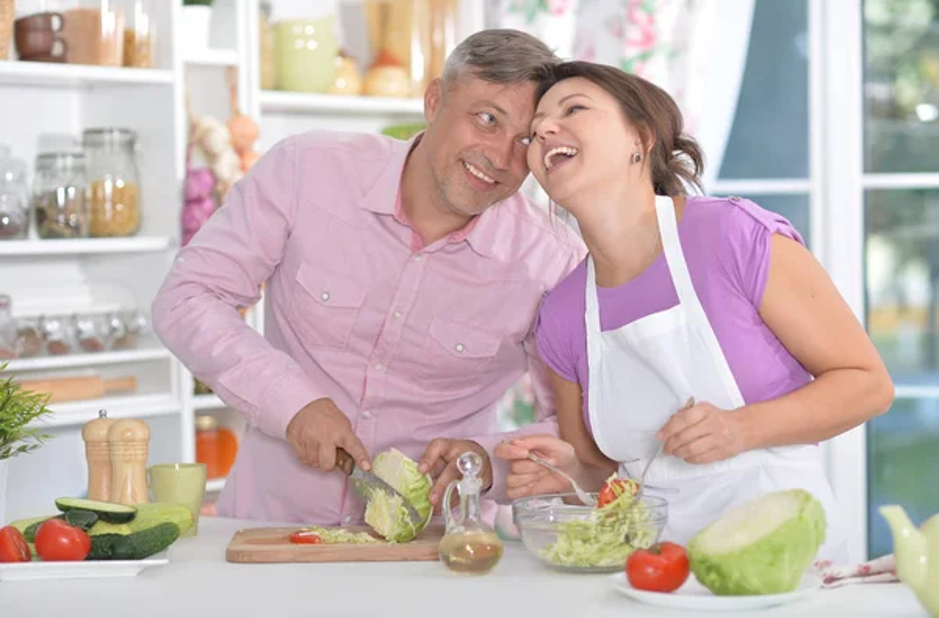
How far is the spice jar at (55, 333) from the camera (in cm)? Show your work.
Edges: (57, 316), (57, 355)
Physical span ≈ 9.6 cm
Span in the image = 355 − 316 = 39 px
Focal length ≈ 1380 px
Distance = focal length × physical span ÷ span in the image = 1380 × 9.6 ÷ 39 = 339.7 cm
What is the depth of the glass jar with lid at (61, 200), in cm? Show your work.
Edges: (59, 152), (61, 238)
Physical span ≈ 21.4 cm
Span in the image = √((61 − 59)² + (238 − 152)²) = 86 px
Distance = focal length × physical span ÷ span in the image = 1380 × 21.4 ÷ 86 = 343.4 cm
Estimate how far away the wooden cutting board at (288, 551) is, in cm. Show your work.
Edges: (227, 545), (438, 545)
Physical span ≈ 31.1 cm
Span in the image = 438 − 227 = 211 px
Distance = focal length × physical span ÷ span in the image = 1380 × 31.1 ÷ 211 = 203.4 cm
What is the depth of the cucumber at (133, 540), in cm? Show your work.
Edges: (89, 552), (179, 536)
Physical span ≈ 12.9 cm
Span in the image = √((179 − 89)² + (552 − 536)²) = 91 px
Distance = focal length × physical span ÷ span in the image = 1380 × 12.9 ÷ 91 = 195.6 cm
